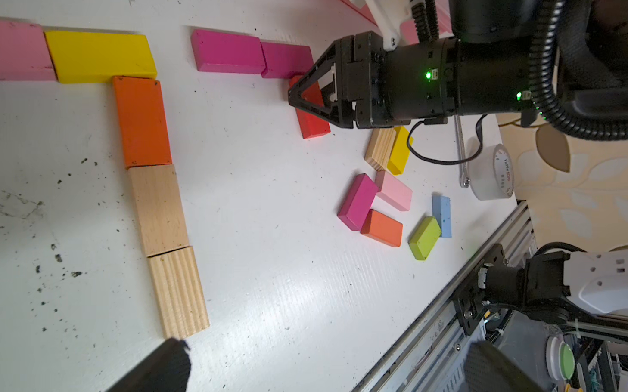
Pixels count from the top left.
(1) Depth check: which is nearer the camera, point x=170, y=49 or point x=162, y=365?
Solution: point x=162, y=365
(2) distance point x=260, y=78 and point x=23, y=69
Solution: 167 mm
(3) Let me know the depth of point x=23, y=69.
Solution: 180 mm
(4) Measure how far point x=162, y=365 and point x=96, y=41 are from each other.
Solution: 213 mm
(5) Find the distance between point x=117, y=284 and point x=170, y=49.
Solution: 175 mm
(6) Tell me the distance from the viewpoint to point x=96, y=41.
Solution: 202 mm
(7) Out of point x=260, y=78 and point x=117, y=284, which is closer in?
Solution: point x=117, y=284
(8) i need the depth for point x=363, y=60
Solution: 234 mm
